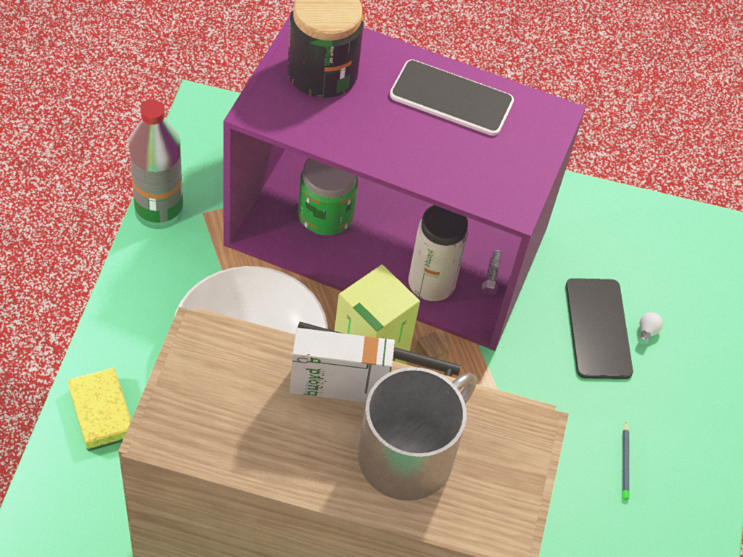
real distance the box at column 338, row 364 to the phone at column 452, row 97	0.6 metres
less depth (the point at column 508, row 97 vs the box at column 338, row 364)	the box at column 338, row 364
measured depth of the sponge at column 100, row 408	1.7 metres
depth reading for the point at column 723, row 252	2.0 metres
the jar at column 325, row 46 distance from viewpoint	1.6 metres
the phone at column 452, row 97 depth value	1.7 metres
